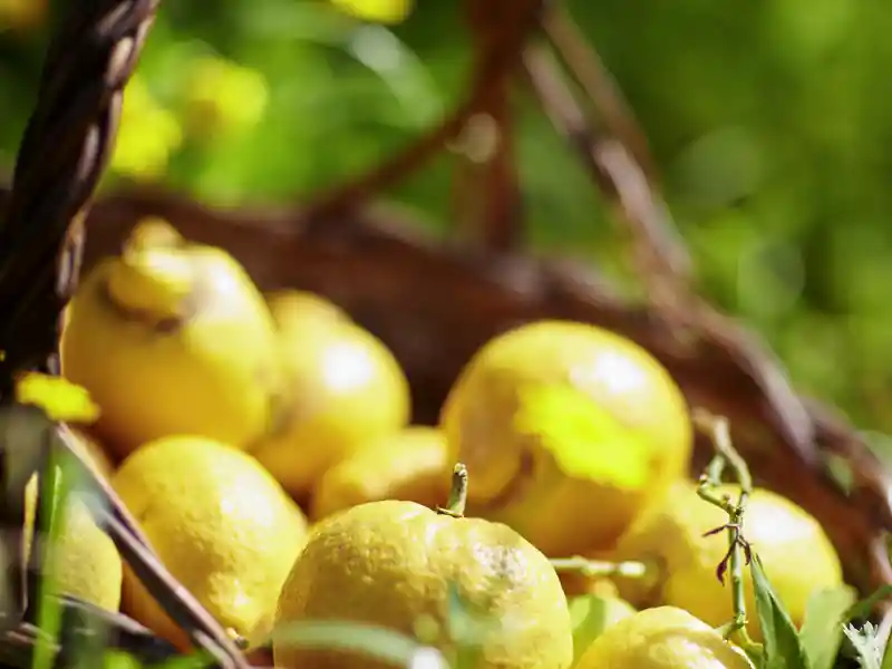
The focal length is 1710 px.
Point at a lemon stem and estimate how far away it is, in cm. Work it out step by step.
Position in the image: (731, 510)
Endpoints: (716, 416), (743, 643)
Apparent size = sqrt((743 - 716)^2 + (643 - 416)^2) = 229 px
Physical size ≈ 5.6 cm
Depth = focal length * physical size / apparent size = 1710 * 5.6 / 229 = 41.8 cm
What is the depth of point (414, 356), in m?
0.637
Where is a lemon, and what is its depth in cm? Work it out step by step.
Position in the image: (565, 433)
Endpoints: (447, 397), (686, 468)
Apparent size = sqrt((686 - 447)^2 + (468 - 397)^2) = 249 px
Physical size ≈ 6.9 cm
Depth = focal length * physical size / apparent size = 1710 * 6.9 / 249 = 47.4 cm
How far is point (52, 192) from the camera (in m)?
0.398
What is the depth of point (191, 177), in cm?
75.4
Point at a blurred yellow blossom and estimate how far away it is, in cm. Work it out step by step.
Position in the image: (144, 134)
Endpoints: (144, 81), (144, 178)
Apparent size = 178 - 81 = 97 px
Physical size ≈ 3.5 cm
Depth = focal length * physical size / apparent size = 1710 * 3.5 / 97 = 61.7 cm
